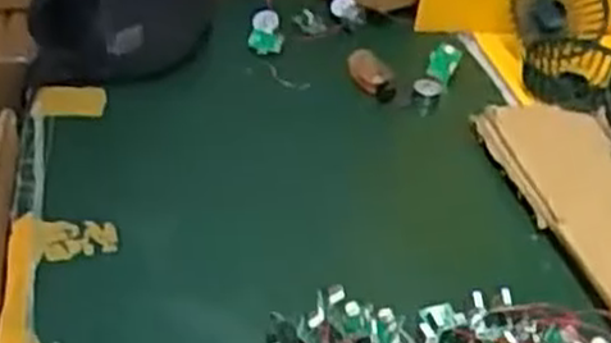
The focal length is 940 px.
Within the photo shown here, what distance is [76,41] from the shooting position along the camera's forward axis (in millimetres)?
783

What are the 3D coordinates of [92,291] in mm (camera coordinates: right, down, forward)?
(-130, 73, 573)

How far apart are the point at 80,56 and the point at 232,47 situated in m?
0.149

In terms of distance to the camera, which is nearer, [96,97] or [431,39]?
[96,97]

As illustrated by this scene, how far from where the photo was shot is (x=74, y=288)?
57.3 centimetres

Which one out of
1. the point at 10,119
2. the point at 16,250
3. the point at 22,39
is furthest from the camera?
the point at 22,39

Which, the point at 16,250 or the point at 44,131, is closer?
the point at 16,250

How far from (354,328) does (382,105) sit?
12.21 inches

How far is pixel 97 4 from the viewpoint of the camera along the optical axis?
88.6 centimetres

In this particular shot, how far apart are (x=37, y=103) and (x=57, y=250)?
0.195m

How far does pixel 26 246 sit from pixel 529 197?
0.356m

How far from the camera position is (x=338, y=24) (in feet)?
3.024

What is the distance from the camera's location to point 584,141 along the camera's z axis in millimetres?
765

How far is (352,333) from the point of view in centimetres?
55.0

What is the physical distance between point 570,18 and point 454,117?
0.228 meters

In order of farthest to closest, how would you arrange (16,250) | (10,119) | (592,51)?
(592,51) → (10,119) → (16,250)

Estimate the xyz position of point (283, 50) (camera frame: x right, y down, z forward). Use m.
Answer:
(-0.020, -0.112, 0.871)

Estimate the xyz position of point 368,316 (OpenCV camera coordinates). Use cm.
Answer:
(3.6, 8.4, 55.6)

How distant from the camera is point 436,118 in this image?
2.671ft

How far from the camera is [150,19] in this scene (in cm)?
86.5

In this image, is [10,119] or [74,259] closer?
[74,259]

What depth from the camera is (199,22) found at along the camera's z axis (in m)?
0.880

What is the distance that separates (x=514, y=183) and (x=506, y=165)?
29 mm
